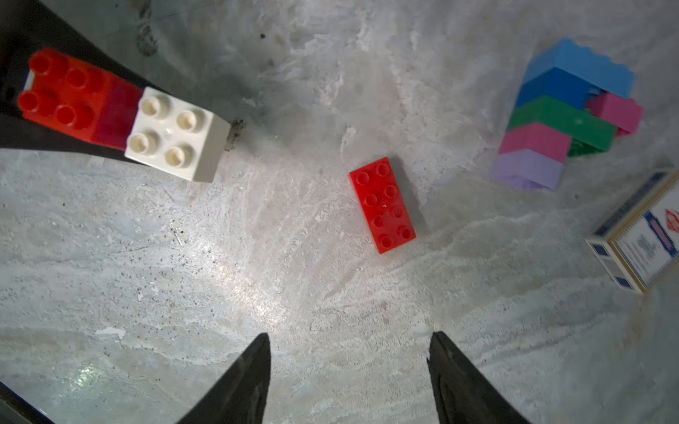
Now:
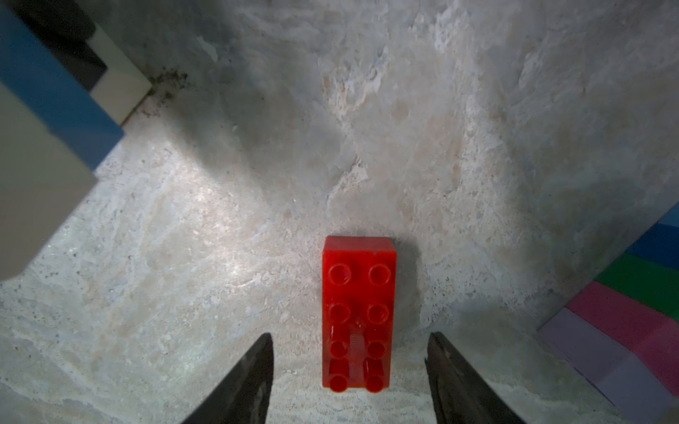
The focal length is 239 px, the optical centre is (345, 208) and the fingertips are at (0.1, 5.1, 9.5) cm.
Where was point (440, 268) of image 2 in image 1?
[418, 164]
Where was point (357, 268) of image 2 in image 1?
[370, 172]
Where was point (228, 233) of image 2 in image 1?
[292, 198]
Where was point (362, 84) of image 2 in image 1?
[334, 84]
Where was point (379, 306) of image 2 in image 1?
[389, 186]
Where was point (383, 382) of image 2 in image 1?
[410, 232]
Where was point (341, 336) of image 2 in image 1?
[377, 213]
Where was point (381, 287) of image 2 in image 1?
[386, 176]
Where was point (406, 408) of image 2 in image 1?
[437, 262]
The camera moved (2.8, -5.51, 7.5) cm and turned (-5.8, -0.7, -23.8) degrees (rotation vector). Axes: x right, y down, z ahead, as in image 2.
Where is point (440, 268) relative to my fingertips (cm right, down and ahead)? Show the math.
Same point in image 1: (418, 164)
Lens distortion: small, but non-square pixels can throw off triangulation
Depth ≈ 12.1 cm
Right of the camera ≈ 4.8 cm
Down from the camera ≈ 2.8 cm
From the fingertips = (right, down, depth) − fingertips = (4.8, 2.8, 12.1) − (0.1, 5.1, 9.5) = (4.7, -2.3, 2.6) cm
Would the fingertips close on that exact spot? no
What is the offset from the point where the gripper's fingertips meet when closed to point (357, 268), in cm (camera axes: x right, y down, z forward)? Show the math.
Same point in image 1: (370, 172)
Lens distortion: small
With the camera's turn undone = (370, 172) rotated by (5.8, 0.7, 23.8) degrees = (391, 162)
Disparity in y = 162 − 268 = -106 px
Pixels from centre = 162 − 208 = -46 px
Depth = (focal length × move down − pixels from centre × move ahead) ÷ disparity = (239 × (-5.51) − (-46) × 7.5) ÷ (-106) = (-1316.89 − (-345)) ÷ (-106) = -971.89 ÷ (-106) = 9.2 cm
Right of the camera ≈ 0.5 cm
Down from the camera ≈ 2.1 cm
From the fingertips = (right, down, depth) − fingertips = (0.5, 2.1, 9.2) − (0.1, 5.1, 9.5) = (0.4, -3.0, -0.3) cm
Would the fingertips close on that exact spot? no
